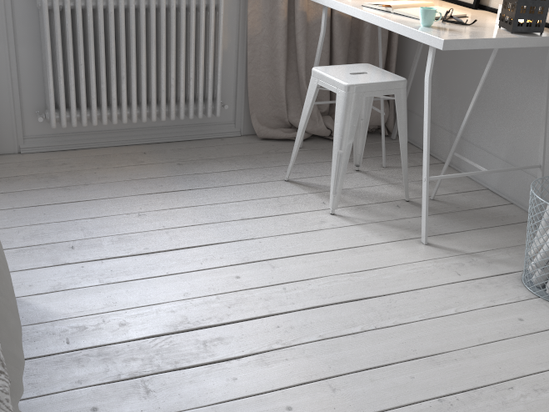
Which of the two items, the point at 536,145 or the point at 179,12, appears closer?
the point at 536,145

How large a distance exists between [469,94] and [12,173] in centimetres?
213

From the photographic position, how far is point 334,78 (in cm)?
301

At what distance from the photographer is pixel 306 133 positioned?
390cm

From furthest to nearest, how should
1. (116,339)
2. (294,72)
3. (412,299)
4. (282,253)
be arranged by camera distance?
(294,72) > (282,253) > (412,299) > (116,339)

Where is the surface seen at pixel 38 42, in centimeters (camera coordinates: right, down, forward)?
(-107, -74, 336)

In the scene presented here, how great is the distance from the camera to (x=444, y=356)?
7.18 feet

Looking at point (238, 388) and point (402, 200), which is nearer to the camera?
point (238, 388)

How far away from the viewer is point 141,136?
3.72m

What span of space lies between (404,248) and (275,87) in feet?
4.36

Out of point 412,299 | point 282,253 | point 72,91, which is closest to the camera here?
point 412,299

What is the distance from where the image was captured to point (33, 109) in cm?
347

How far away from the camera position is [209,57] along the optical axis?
3.58 meters

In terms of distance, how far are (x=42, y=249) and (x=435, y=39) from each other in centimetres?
158

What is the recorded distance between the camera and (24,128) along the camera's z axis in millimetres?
3484

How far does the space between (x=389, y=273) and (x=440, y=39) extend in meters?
0.83

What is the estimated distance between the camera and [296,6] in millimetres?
3609

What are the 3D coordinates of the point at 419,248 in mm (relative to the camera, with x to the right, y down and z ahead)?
(555, 165, 2835)

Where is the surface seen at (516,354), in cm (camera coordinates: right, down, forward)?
(73, 45, 223)

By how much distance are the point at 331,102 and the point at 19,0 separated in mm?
1522

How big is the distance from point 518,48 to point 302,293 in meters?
1.54

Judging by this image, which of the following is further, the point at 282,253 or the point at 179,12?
the point at 179,12

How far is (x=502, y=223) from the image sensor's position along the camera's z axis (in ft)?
10.2
